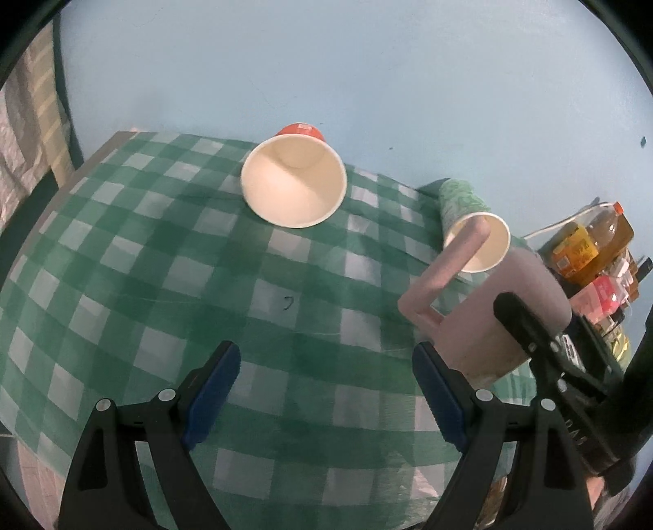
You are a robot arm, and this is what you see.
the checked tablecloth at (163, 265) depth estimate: 16 cm
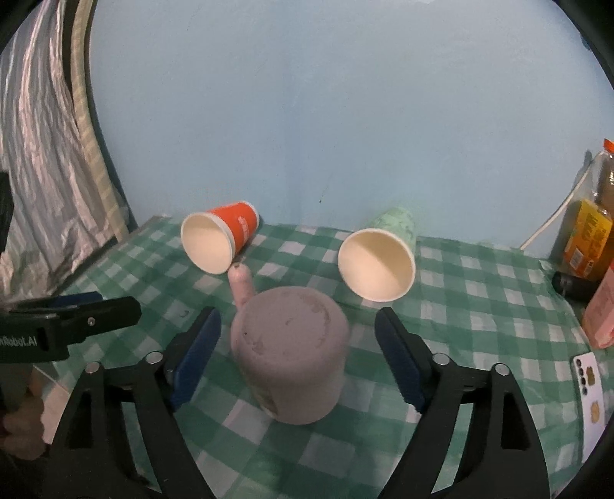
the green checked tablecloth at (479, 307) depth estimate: 22 cm
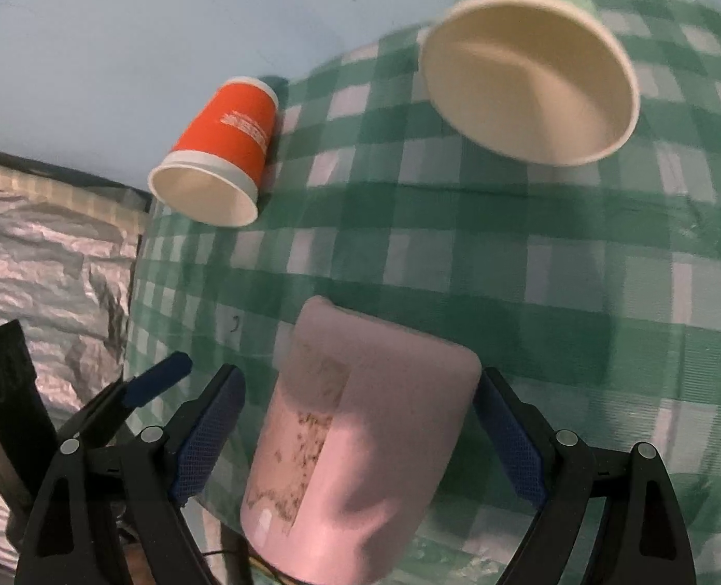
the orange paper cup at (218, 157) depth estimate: 18 cm
